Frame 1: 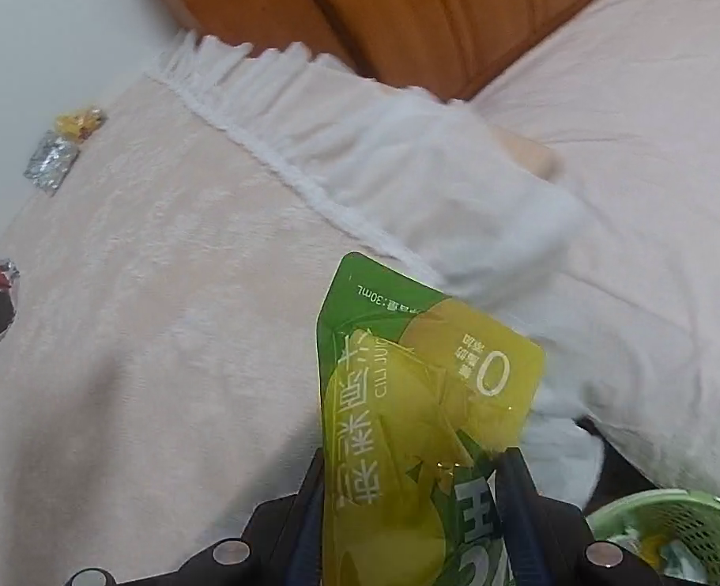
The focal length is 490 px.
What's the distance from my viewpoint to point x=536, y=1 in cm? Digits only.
69.8

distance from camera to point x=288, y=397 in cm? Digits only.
22.2

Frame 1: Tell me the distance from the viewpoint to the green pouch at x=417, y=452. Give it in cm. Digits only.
10.7

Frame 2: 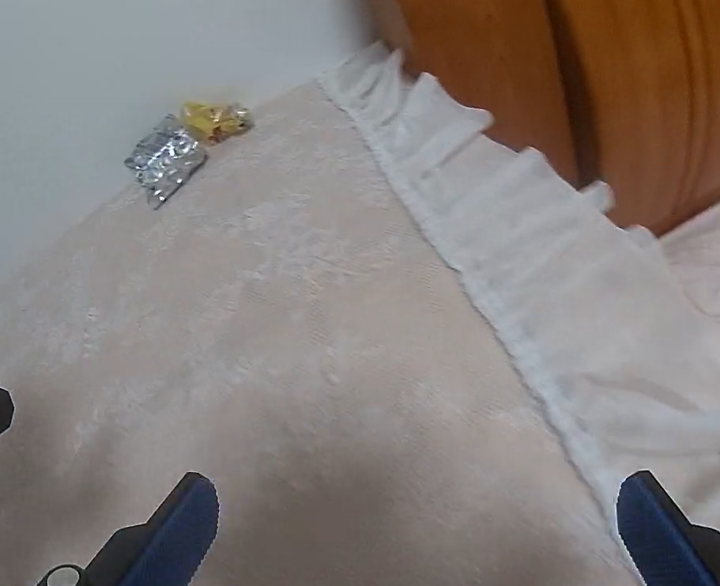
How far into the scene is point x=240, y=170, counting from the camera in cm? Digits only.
40.0

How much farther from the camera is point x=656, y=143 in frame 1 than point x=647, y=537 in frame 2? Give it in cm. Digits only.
48.9

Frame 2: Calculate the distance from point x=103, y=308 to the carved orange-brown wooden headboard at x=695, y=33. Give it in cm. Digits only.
64.8

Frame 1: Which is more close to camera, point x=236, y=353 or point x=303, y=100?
point x=236, y=353

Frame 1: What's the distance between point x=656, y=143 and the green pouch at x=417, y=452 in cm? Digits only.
65.4

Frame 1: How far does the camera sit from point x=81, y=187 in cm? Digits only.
46.2

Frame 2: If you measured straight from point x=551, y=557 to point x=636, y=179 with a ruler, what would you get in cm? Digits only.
48.8

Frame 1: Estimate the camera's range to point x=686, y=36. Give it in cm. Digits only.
65.2

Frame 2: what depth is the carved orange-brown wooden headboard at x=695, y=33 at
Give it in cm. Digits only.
39.4

